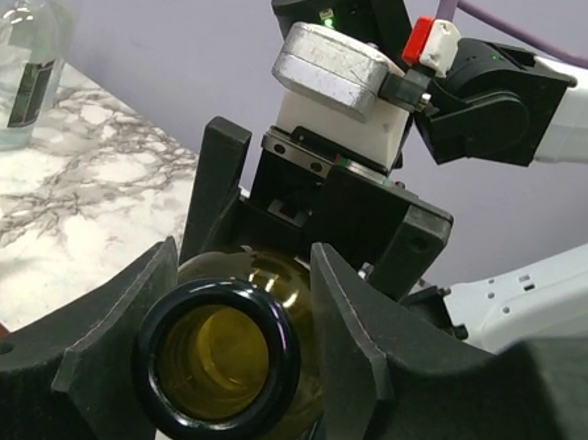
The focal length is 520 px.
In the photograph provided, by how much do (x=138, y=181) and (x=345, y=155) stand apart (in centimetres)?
43.9

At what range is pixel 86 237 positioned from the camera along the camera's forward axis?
51.5 centimetres

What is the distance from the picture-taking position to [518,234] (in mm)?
709

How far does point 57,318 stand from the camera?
89 millimetres

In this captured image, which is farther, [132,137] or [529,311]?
[132,137]

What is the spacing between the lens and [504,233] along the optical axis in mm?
715

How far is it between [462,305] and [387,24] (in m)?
0.255

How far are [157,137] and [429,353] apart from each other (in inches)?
27.94

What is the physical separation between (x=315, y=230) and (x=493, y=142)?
118 millimetres

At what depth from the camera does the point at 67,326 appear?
8.5 cm

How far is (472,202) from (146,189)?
43.3 centimetres

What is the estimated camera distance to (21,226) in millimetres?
481

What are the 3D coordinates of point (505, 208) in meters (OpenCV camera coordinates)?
(0.281, -0.017, 0.701)

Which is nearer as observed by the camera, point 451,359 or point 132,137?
point 451,359

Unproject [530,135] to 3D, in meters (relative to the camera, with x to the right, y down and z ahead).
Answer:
(0.139, -0.050, 0.308)

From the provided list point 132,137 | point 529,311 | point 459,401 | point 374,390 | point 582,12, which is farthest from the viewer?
point 132,137

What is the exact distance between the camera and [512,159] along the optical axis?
0.316 m

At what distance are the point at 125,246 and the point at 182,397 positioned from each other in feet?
1.513

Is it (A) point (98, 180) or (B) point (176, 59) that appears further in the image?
(B) point (176, 59)

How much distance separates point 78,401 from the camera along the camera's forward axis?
0.072 m

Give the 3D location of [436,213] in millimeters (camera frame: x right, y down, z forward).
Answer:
(64, -3, 238)

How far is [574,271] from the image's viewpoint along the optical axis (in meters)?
0.416

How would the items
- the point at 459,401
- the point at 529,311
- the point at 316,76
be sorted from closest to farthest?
the point at 459,401
the point at 316,76
the point at 529,311
